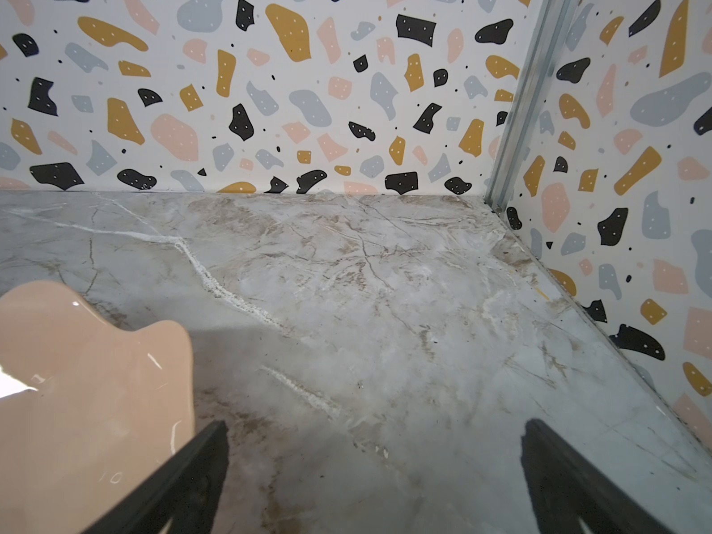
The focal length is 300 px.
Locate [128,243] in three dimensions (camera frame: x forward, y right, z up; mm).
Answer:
(344, -244, 25)

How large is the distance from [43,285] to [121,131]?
1.075 ft

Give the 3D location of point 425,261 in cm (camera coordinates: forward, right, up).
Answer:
(34.0, 8.0, 0.6)

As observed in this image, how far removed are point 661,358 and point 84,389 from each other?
463 millimetres

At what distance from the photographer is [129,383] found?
17.9cm

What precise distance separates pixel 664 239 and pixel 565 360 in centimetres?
15.8

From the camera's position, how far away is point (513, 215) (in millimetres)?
491

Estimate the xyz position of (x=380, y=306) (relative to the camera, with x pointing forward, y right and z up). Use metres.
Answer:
(0.284, 0.025, -0.034)

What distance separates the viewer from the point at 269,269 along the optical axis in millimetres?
319

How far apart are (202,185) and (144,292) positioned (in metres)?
0.240

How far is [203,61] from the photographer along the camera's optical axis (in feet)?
1.285

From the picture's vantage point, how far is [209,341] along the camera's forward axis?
9.81 inches

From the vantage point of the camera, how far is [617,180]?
0.311 metres

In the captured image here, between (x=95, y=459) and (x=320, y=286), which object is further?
(x=320, y=286)

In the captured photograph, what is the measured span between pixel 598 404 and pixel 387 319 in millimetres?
173

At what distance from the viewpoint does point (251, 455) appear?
0.616ft

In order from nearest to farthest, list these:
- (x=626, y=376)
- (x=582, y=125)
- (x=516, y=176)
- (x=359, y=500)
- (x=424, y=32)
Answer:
(x=359, y=500)
(x=626, y=376)
(x=582, y=125)
(x=424, y=32)
(x=516, y=176)

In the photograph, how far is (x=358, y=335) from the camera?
0.846 feet

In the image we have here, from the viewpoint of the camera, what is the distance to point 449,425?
0.202 m

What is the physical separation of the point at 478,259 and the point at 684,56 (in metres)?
0.247

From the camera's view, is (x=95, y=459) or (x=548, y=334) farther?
(x=548, y=334)

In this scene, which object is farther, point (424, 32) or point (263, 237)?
point (424, 32)

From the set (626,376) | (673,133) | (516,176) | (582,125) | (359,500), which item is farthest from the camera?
(516,176)
